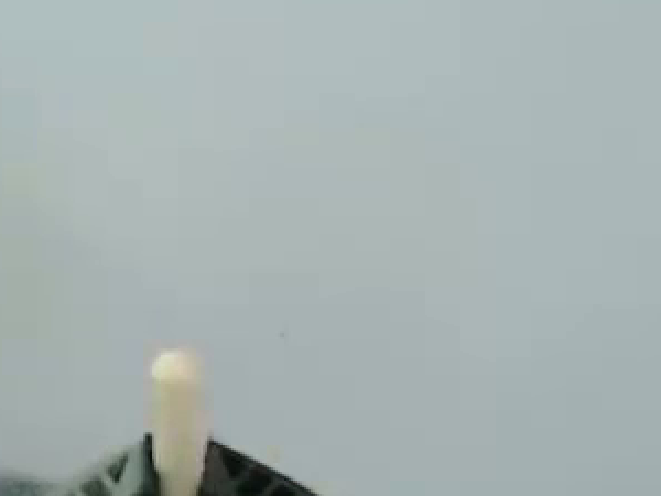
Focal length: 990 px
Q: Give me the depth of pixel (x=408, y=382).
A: 0.517 m.
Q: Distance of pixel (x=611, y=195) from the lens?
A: 0.472 m.
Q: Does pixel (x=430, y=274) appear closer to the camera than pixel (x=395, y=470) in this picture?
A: Yes.
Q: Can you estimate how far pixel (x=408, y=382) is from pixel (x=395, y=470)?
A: 0.076 m.
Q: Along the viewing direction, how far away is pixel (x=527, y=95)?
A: 0.421 m.
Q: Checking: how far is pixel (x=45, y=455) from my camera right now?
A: 0.472 m.
